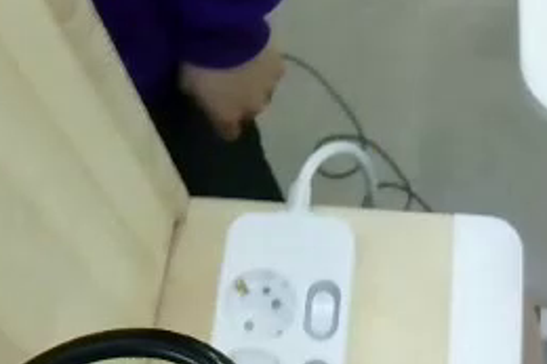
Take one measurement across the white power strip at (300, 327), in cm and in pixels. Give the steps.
Physical span ≈ 6.8 cm
Edge pixels: (216, 319), (348, 332)
Span in pixels = √((348 − 216)² + (332 − 319)²) = 133 px
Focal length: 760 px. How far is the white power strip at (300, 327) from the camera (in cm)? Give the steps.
Depth = focal length × physical span / span in pixels = 760 × 6.8 / 133 = 38.9 cm
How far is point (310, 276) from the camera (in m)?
0.390
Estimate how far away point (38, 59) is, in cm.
25.9
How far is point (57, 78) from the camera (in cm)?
27.5
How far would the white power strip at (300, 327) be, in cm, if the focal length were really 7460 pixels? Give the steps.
Depth = focal length × physical span / span in pixels = 7460 × 6.8 / 133 = 381.4 cm
